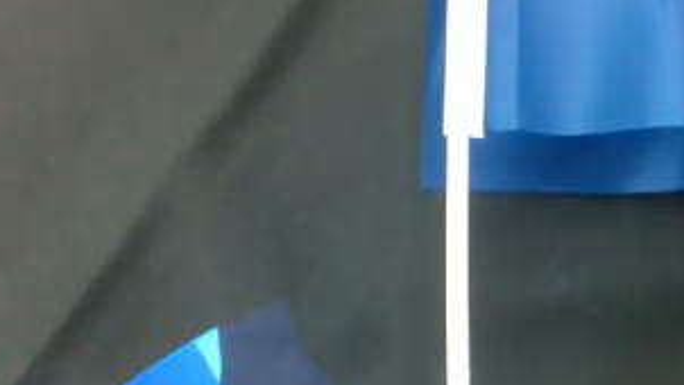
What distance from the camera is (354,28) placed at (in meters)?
0.297

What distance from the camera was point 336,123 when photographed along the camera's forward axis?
0.295 metres

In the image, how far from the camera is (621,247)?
0.938 ft

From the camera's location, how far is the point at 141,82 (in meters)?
0.299

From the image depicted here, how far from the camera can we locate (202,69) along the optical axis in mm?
298

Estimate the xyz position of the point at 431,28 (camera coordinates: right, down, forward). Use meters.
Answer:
(0.026, -0.047, 0.295)

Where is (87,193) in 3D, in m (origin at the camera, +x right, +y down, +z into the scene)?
(-0.070, 0.001, 0.298)

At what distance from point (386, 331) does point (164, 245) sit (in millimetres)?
66

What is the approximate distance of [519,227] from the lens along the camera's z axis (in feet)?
0.947

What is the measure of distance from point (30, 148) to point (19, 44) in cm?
2.9

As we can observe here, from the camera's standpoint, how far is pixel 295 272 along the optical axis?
0.958 ft

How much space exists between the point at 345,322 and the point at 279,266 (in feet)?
0.080

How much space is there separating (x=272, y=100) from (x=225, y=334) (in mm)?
67

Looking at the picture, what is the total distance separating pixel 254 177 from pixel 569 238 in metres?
0.091

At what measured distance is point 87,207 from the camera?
297 millimetres

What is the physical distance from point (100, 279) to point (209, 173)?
0.042 m

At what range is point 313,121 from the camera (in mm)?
295

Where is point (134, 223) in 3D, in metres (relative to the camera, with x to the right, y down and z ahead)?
(-0.057, 0.009, 0.296)
